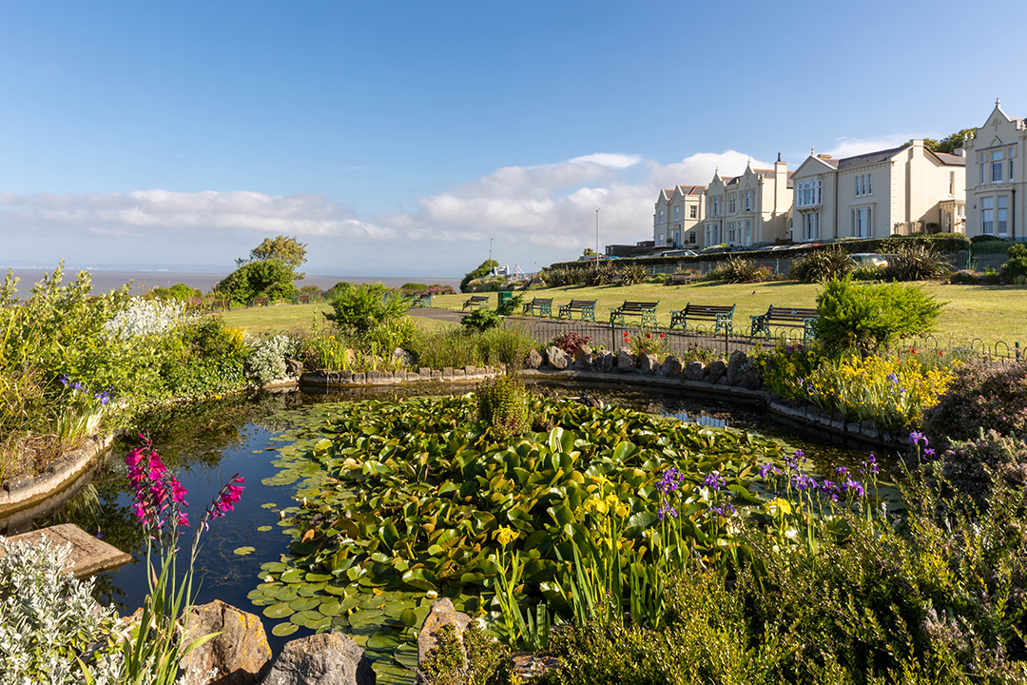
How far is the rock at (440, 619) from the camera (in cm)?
290.8
